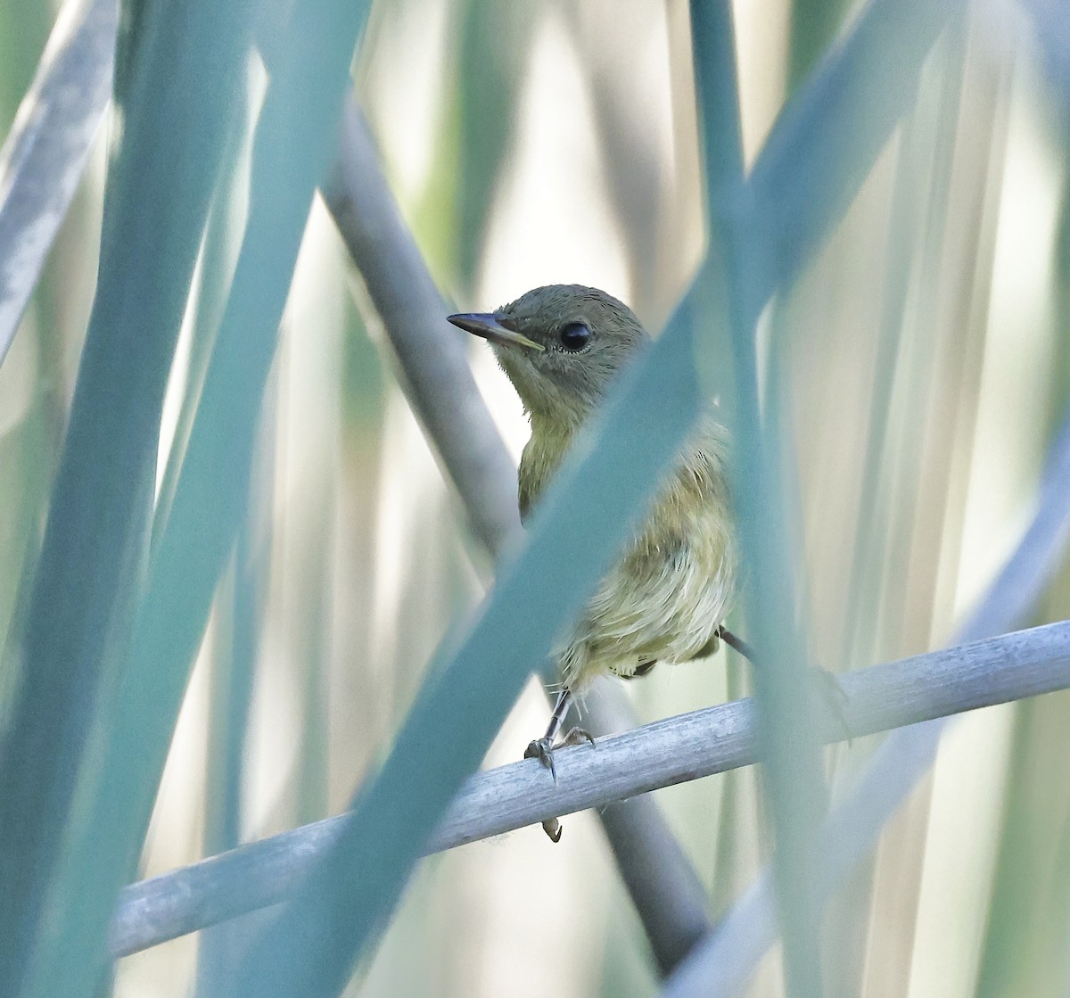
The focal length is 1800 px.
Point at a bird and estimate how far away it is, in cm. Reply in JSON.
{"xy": [679, 516], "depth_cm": 29.8}
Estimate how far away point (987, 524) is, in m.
0.302
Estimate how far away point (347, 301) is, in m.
0.286
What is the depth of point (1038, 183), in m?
0.291
